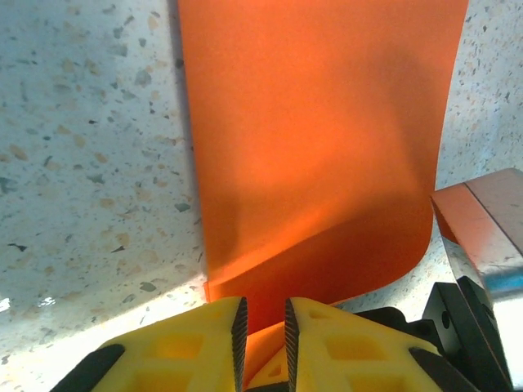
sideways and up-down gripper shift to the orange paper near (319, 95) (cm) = right 1.6, then up 5.5
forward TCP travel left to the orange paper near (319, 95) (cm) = 3.6
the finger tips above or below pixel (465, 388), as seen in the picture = above
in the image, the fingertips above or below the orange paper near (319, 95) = below
